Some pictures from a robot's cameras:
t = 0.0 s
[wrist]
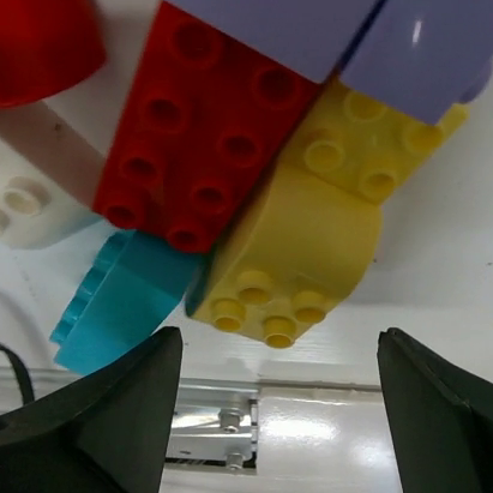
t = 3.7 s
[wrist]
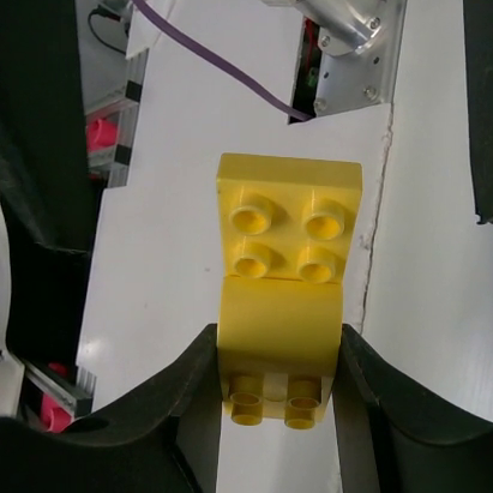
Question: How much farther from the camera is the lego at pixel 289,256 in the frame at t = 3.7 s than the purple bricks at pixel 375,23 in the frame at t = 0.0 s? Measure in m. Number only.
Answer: 0.048

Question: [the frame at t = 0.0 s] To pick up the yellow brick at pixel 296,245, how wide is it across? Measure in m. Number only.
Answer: 0.033

